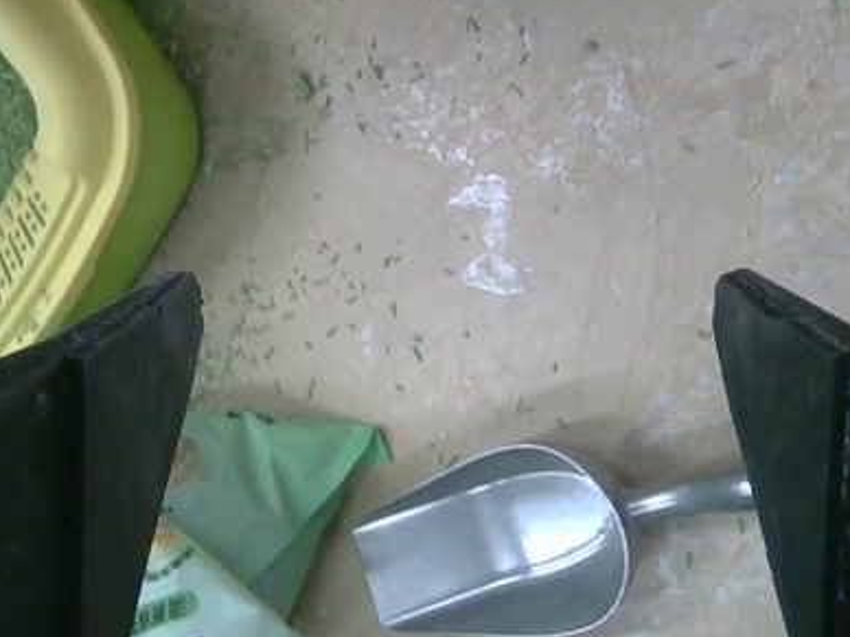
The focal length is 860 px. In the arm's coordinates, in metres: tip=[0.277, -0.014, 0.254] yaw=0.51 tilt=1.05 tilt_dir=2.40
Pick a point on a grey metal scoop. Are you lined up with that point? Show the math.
Grey metal scoop: at (504, 546)
Where the gripper would land if lowered vertically: (744, 269)
Error right in the image ~ -0.110 m
Error up in the image ~ -0.130 m
Image right, in the arm's axes = (cos(yaw), sin(yaw)) = (cos(0.51), sin(0.51)) = (0.873, 0.488)
Image up, in the arm's axes = (-sin(yaw), cos(yaw)) = (-0.488, 0.873)
Move = error right * image right + error up * image up = -0.110 * (0.873, 0.488) + (-0.130) * (-0.488, 0.873) = (-0.033, -0.167) m
Goal = tip + move = (0.277, -0.014) + (-0.033, -0.167) = (0.244, -0.181) m
Length of the move = sqrt((-0.033)**2 + (-0.167)**2) = 0.170 m
Lined up (within 0.02 m)? 0.170 >= 0.02, so no
